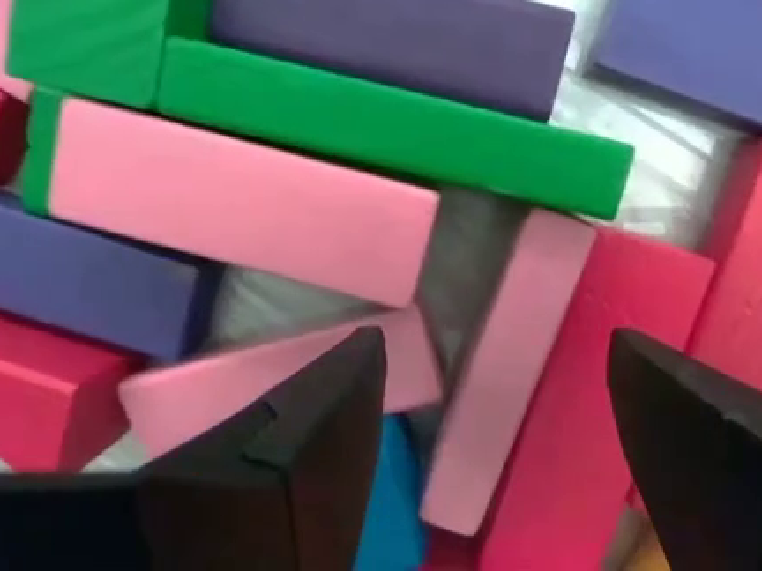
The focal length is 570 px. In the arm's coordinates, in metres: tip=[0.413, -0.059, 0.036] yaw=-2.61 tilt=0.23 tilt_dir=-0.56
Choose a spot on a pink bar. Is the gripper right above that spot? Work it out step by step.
Pink bar: at (503, 360)
Spot straight below the gripper: (501, 333)
Error right in the picture ~ 0.001 m
Error up in the picture ~ -0.005 m
Picture right, in the arm's axes = (cos(yaw), sin(yaw)) = (cos(-2.61), sin(-2.61)) = (-0.862, -0.507)
Picture up, in the arm's axes = (-sin(yaw), cos(yaw)) = (0.507, -0.862)
Move = error right * picture right + error up * picture up = 0.001 * (-0.862, -0.507) + (-0.005) * (0.507, -0.862) = (-0.003, 0.004) m
Target = tip + move = (0.413, -0.059) + (-0.003, 0.004) = (0.410, -0.055) m
Length of the move = sqrt((-0.003)**2 + 0.004**2) = 0.005 m
Lined up (within 0.02 m)? 0.005 < 0.02, so yes
